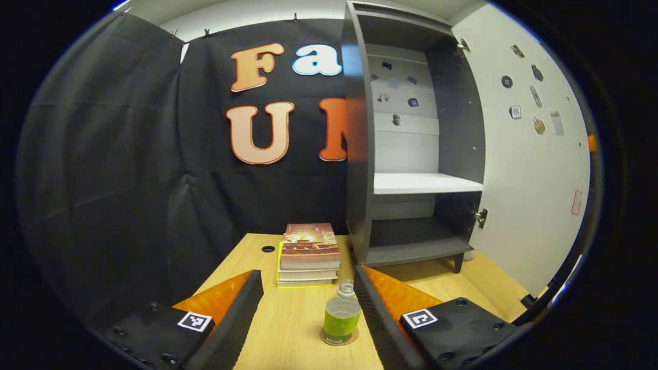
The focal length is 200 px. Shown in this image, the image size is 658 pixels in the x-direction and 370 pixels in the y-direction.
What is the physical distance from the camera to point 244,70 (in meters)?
0.76

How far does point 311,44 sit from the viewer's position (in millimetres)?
758

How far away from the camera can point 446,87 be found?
55.9cm

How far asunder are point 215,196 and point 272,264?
536 mm

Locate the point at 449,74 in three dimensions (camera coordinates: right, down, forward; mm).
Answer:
(468, -454, 511)

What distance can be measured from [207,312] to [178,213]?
2.997 feet

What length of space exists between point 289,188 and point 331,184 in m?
0.20

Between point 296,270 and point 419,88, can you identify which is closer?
point 296,270

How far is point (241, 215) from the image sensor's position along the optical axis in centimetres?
90.9

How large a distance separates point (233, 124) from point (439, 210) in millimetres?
1002

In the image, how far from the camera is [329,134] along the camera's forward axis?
83.6 centimetres

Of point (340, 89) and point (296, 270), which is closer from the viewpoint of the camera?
point (296, 270)

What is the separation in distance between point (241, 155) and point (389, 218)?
72.3 centimetres

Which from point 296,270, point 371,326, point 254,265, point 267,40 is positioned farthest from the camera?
point 267,40

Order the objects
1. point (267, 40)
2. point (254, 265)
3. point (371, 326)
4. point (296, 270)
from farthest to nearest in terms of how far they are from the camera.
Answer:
point (267, 40) > point (254, 265) > point (296, 270) > point (371, 326)

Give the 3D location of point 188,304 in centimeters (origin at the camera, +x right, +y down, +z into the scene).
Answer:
(-7.7, 8.0, 6.9)

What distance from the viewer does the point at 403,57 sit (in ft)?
2.06

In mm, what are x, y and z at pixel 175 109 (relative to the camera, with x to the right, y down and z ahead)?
(-779, -455, 709)

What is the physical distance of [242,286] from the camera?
10.8 cm

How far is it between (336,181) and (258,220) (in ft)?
1.46

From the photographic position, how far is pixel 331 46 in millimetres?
767

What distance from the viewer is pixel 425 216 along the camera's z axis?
72.1cm
